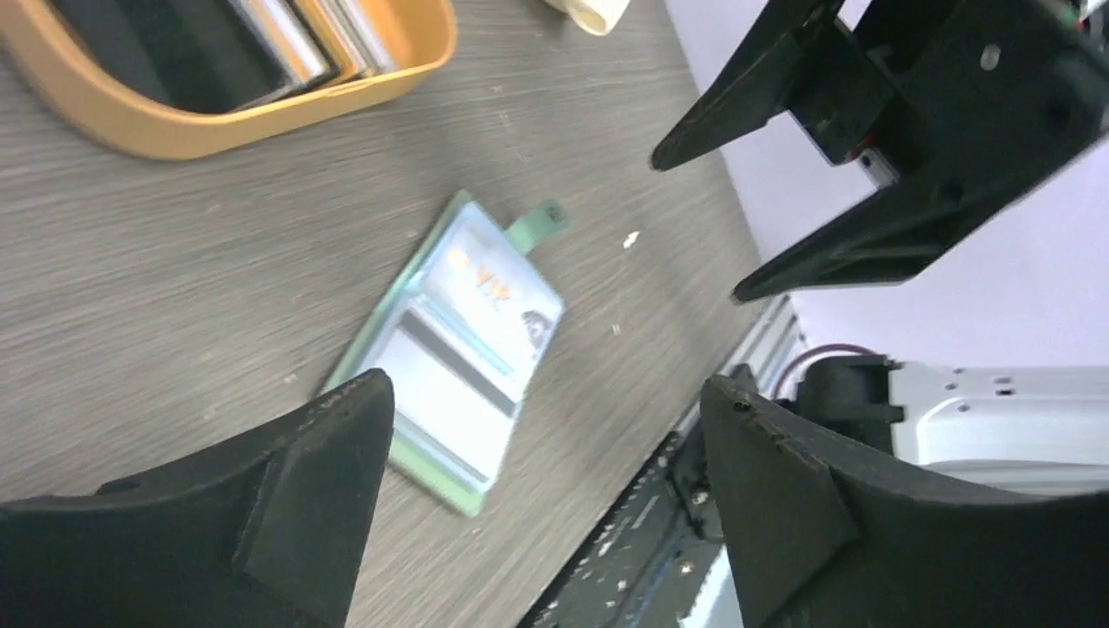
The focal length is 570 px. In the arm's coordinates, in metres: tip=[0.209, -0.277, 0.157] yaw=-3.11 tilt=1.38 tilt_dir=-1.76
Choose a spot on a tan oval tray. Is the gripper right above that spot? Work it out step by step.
Tan oval tray: at (156, 131)
Where the gripper would land: (299, 451)
Offset right in the picture ≈ -0.085 m
Offset up in the picture ≈ 0.094 m
Picture right, in the arm's axes = (cos(yaw), sin(yaw)) = (cos(-3.11), sin(-3.11)) = (-1.000, -0.032)
Picture up, in the arm's axes = (-sin(yaw), cos(yaw)) = (0.032, -1.000)
Move = offset right × picture right + offset up × picture up = -0.085 × (-1.000, -0.032) + 0.094 × (0.032, -1.000) = (0.088, -0.091) m
Target = tip + move = (0.209, -0.277) + (0.088, -0.091) = (0.297, -0.368) m
Length of the move = √(0.088² + (-0.091)²) = 0.127 m
Lined up (within 0.02 m)? 0.127 ≥ 0.02, so no
